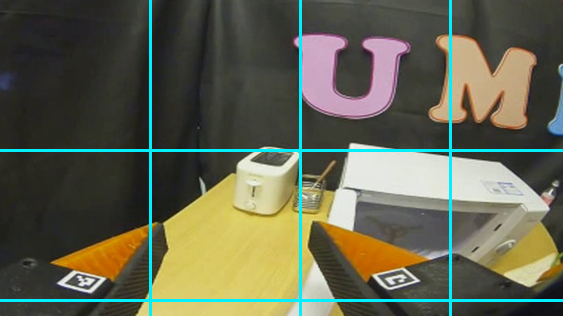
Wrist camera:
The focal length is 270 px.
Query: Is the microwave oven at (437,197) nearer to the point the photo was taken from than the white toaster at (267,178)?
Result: yes
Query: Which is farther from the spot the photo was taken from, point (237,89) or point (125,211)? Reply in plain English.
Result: My answer is point (237,89).
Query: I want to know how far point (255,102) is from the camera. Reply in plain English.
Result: Approximately 31.9 in.
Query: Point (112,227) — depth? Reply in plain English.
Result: The camera is 24.2 in from point (112,227).
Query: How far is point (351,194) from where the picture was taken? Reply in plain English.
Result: Its depth is about 14.9 in.
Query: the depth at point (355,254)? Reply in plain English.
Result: 4.4 in, roughly.
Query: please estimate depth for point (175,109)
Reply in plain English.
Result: 29.6 in.
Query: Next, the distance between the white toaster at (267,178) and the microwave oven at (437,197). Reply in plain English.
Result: Around 14.3 in.
